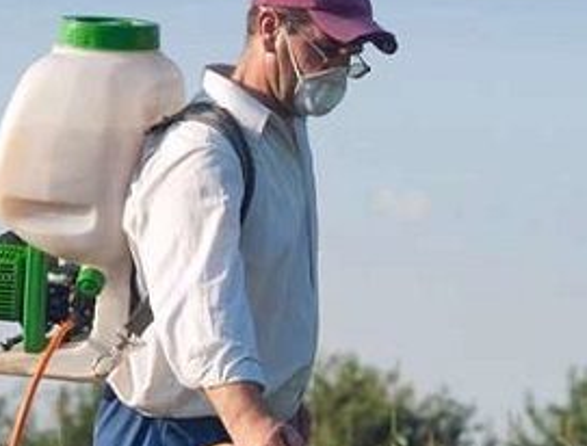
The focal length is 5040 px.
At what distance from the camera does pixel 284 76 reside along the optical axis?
10.3 meters

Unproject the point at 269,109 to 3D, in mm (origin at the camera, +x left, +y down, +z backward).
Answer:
(49, -232, -10290)

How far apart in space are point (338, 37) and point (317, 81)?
0.54 ft

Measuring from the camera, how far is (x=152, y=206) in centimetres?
1003

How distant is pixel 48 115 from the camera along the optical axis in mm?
10460

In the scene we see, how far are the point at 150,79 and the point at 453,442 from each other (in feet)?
49.9

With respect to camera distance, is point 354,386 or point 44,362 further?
point 354,386

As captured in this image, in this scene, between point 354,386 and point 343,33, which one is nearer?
point 343,33

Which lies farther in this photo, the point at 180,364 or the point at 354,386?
the point at 354,386

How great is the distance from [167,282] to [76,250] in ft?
2.21

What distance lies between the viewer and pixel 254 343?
9.72 m

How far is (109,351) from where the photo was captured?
10501 millimetres

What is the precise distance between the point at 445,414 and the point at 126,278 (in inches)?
607

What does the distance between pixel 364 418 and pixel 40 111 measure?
51.4ft

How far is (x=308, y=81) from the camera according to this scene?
10.3 m

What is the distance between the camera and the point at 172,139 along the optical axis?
10.1 meters

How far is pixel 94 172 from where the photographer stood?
10348mm

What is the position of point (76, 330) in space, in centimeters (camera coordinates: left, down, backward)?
(47, 23, -1082)

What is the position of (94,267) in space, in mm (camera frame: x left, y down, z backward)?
(421, 94, -10635)

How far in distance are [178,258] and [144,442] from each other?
0.65 metres

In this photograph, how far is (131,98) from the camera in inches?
412
